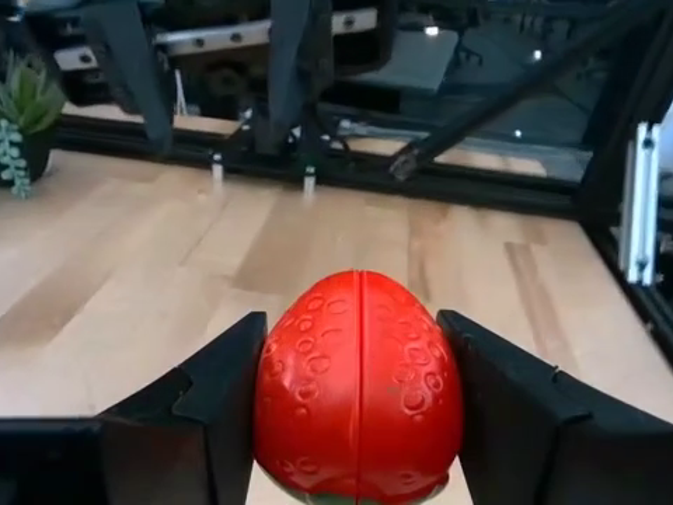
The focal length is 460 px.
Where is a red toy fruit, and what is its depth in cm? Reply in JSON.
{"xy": [359, 411], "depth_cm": 7.3}
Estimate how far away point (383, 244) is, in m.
0.427
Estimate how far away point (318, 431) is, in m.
0.073
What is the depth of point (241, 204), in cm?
47.4
